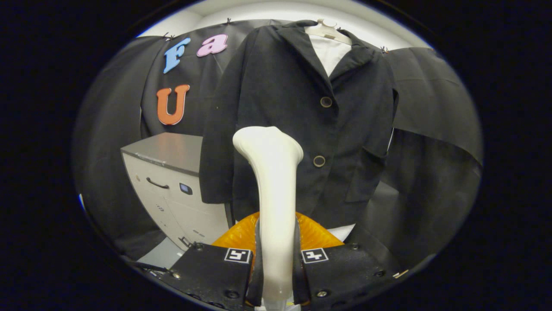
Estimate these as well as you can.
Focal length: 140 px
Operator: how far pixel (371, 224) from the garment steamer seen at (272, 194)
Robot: 40.4 inches
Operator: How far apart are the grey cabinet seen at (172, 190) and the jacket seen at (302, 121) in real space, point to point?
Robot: 16.9 inches
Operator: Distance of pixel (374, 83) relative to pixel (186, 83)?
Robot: 38.2 inches
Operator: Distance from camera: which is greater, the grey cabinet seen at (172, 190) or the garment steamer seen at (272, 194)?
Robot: the grey cabinet
